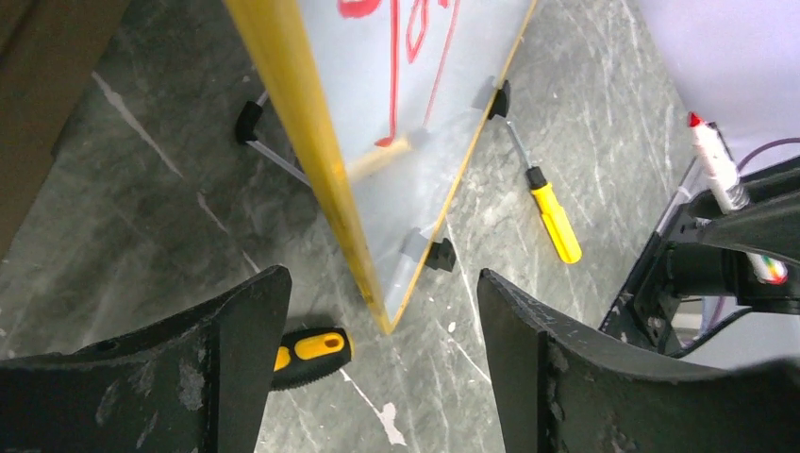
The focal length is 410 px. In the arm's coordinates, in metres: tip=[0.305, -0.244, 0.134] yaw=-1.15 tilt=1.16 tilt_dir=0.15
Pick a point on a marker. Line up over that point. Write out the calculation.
Marker: pixel (728, 191)
Spot straight below the gripper: (286, 289)
Gap right in the picture ≈ 0.127 m
Gap up in the picture ≈ 0.037 m
Picture right, in the arm's axes = (cos(yaw), sin(yaw)) = (cos(-1.15), sin(-1.15)) = (0.408, -0.913)
Picture up, in the arm's axes = (-sin(yaw), cos(yaw)) = (0.913, 0.408)
Move = gap right * picture right + gap up * picture up = 0.127 * (0.408, -0.913) + 0.037 * (0.913, 0.408) = (0.086, -0.101) m
Goal = tip + move = (0.305, -0.244) + (0.086, -0.101) = (0.391, -0.345) m
Distance to move = sqrt(0.086^2 + (-0.101)^2) = 0.133 m
Lined up already (within 0.02 m)? 0.133 >= 0.02, so no
